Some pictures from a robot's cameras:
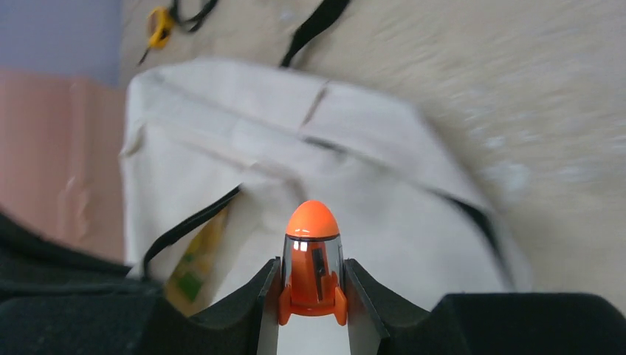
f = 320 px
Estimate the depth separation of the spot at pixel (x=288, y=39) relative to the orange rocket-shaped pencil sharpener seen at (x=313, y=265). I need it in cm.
The depth of the spot at pixel (x=288, y=39) exceeds that of the orange rocket-shaped pencil sharpener seen at (x=313, y=265) by 23 cm.
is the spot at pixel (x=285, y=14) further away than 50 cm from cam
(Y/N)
N.
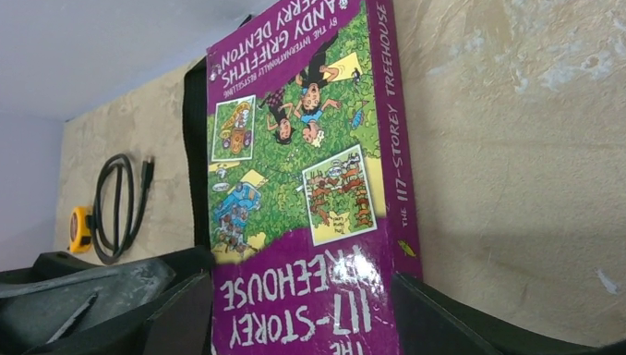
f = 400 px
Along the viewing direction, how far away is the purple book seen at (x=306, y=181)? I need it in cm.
The depth at the purple book seen at (x=306, y=181) is 20 cm.
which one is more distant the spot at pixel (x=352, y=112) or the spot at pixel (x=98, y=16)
Of the two, the spot at pixel (x=352, y=112) and the spot at pixel (x=98, y=16), the farther is the spot at pixel (x=98, y=16).
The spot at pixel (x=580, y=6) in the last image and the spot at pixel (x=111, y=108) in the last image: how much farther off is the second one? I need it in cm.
Relative to the camera, the spot at pixel (x=111, y=108) in the last image is deeper than the spot at pixel (x=580, y=6) in the last image by 38 cm.
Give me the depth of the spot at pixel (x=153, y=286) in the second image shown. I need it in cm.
The depth at the spot at pixel (x=153, y=286) in the second image shown is 18 cm.
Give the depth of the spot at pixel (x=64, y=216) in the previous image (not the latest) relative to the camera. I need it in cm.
From where the picture was taken, the spot at pixel (x=64, y=216) in the previous image (not the latest) is about 47 cm away.
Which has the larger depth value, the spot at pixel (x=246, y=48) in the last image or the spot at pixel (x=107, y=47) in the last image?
Depth comparison of the spot at pixel (x=246, y=48) in the last image and the spot at pixel (x=107, y=47) in the last image: the farther is the spot at pixel (x=107, y=47) in the last image.
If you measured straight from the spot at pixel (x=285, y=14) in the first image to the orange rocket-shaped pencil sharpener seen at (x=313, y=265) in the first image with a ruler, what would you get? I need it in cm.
In the real scene, the spot at pixel (x=285, y=14) in the first image and the orange rocket-shaped pencil sharpener seen at (x=313, y=265) in the first image are separated by 32 cm, point to point.
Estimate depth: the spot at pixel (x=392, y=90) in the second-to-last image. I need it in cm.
The spot at pixel (x=392, y=90) in the second-to-last image appears at a camera distance of 27 cm.
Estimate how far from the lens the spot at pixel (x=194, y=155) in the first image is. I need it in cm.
In camera coordinates, the spot at pixel (x=194, y=155) in the first image has a depth of 28 cm.
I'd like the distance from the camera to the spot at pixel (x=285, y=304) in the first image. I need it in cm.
The spot at pixel (x=285, y=304) in the first image has a depth from the camera of 12 cm.
